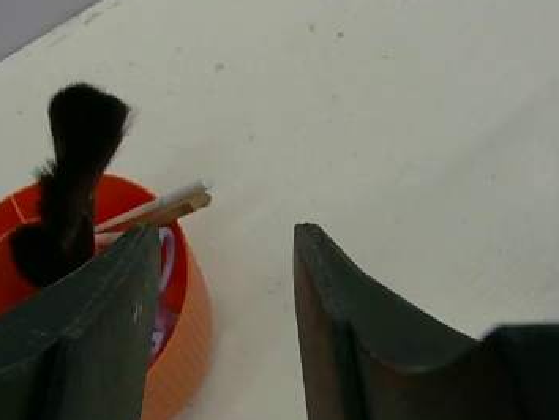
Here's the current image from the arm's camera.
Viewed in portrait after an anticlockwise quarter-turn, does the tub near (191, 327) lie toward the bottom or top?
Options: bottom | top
bottom
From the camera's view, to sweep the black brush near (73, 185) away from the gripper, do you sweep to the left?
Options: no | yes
yes
